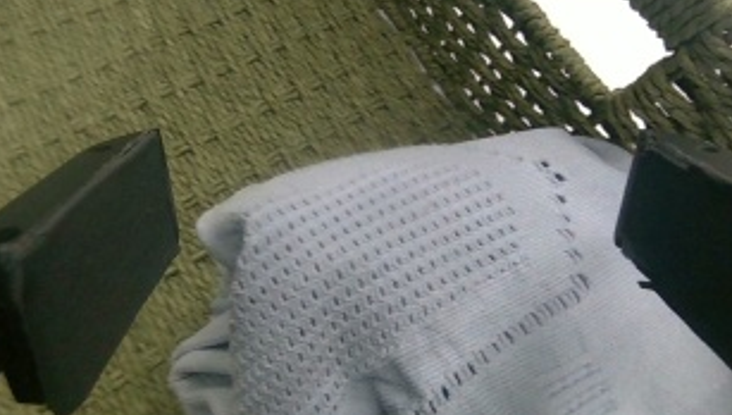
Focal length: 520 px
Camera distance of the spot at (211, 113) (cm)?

Around 21.5 cm.

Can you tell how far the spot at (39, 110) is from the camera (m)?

Around 0.206 m.

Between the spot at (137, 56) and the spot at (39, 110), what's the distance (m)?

Around 0.045 m.

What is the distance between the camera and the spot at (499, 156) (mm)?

Around 142 mm.

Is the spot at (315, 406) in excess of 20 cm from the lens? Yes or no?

No.

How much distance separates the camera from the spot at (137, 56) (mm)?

Around 220 mm.

